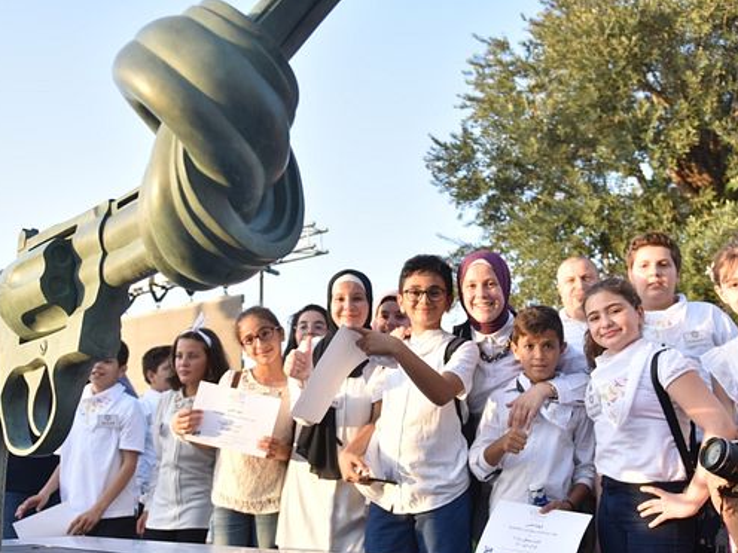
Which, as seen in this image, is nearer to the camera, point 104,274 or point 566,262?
point 104,274

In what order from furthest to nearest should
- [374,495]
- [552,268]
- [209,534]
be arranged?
[552,268] → [209,534] → [374,495]

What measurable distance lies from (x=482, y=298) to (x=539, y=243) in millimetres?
10187

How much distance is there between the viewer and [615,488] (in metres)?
2.94

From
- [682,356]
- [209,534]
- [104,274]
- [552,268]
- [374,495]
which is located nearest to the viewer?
[104,274]

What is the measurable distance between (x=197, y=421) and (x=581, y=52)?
1124cm

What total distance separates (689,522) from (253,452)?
5.87ft

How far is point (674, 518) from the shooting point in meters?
2.72

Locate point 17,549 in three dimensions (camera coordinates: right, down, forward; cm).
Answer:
(-80, 62, 210)

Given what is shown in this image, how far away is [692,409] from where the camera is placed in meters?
2.75

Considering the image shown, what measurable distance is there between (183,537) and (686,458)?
99.2 inches

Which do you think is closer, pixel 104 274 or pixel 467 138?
pixel 104 274

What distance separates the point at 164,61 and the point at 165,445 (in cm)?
382

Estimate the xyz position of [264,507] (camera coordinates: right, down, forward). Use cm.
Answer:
(-46, 101, 398)

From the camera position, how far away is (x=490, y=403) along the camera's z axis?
3538mm

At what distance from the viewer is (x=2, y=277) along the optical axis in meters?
1.63

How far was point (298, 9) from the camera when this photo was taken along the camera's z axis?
109cm

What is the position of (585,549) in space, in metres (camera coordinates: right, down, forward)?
(0.74, 0.93, 3.08)

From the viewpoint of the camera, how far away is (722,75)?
43.1ft

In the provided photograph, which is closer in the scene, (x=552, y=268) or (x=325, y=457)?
(x=325, y=457)

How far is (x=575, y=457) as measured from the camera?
342cm

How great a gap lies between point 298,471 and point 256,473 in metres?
0.27

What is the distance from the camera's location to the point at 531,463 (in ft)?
10.8
